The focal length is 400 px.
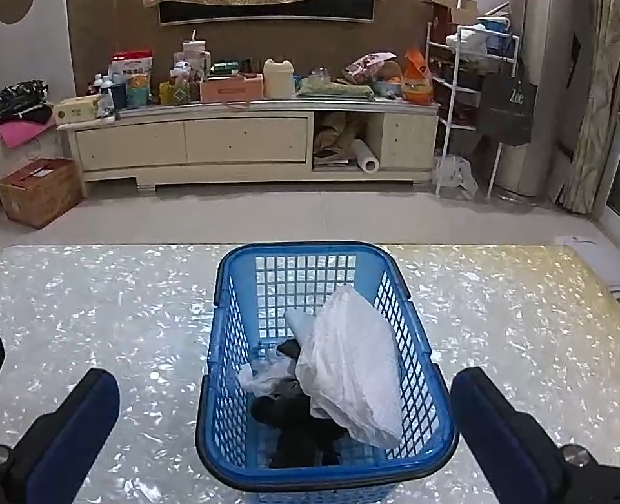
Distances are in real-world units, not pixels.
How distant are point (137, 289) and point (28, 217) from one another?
1.347 meters

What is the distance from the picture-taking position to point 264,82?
1.562 m

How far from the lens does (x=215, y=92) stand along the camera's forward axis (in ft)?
5.013

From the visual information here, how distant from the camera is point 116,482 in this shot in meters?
0.317

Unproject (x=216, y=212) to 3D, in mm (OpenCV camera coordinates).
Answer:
(-390, -165, 1621)

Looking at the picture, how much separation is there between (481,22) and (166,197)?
1.678 metres

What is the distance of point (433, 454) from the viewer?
0.781ft

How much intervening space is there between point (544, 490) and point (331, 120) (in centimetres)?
193.7

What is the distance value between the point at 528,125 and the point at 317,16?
3.636 ft

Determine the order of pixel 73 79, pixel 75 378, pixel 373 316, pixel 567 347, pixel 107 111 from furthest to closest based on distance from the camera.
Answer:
pixel 73 79, pixel 107 111, pixel 567 347, pixel 75 378, pixel 373 316

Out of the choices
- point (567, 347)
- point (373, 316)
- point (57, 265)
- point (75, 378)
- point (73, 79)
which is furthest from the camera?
point (73, 79)

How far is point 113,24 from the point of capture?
1.574 metres

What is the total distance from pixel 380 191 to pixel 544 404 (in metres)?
1.502

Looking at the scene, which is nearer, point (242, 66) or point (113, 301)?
point (113, 301)

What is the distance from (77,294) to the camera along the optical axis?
21.40 inches

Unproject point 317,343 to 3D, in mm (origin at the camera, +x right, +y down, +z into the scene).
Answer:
(6, 69, 294)

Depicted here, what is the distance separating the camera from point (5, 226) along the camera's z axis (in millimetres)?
1494

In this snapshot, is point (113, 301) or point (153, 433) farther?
point (113, 301)

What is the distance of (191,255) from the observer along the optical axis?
0.644 m

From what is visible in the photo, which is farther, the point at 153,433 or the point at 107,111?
the point at 107,111

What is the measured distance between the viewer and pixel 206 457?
221 mm

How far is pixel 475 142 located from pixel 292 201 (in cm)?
109.8

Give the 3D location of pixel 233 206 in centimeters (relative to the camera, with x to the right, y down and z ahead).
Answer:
(-32.5, -19.7, 167.2)
